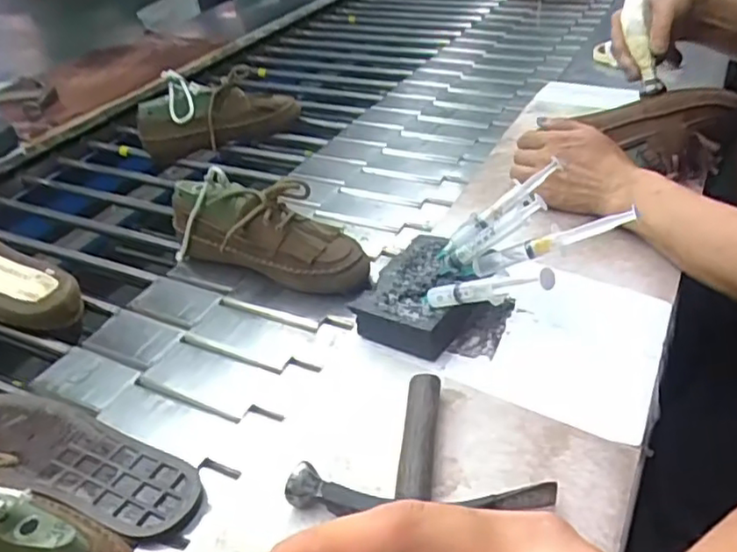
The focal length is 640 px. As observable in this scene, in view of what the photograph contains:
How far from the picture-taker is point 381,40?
1675mm

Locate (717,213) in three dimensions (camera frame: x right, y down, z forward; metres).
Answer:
(0.307, -0.055, 0.546)

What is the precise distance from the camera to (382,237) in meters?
0.795

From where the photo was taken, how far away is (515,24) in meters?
1.500

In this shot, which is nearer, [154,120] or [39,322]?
[39,322]

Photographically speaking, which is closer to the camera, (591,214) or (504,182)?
(591,214)

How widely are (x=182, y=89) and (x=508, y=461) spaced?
805 mm

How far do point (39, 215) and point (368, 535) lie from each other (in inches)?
35.52

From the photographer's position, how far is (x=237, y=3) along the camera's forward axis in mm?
2617

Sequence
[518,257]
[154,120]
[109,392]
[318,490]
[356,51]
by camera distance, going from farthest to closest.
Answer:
[356,51] > [154,120] > [109,392] > [518,257] > [318,490]

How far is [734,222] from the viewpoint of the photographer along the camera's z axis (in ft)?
1.747

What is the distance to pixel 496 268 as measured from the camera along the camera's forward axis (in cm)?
54.5

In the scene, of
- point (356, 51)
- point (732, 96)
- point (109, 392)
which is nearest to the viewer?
point (109, 392)

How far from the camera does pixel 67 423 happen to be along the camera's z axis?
0.585m

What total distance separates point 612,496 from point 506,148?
1.739 feet

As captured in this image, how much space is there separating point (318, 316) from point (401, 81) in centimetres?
69.1

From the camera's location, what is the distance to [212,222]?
734mm

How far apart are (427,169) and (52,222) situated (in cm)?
53.6

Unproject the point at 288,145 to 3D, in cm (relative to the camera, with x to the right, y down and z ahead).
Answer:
(-12.8, -21.1, 103.6)

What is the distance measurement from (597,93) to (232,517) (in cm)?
85.8

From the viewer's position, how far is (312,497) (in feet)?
1.362

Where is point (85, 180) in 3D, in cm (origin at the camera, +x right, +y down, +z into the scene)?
(-43.4, -14.6, 101.2)
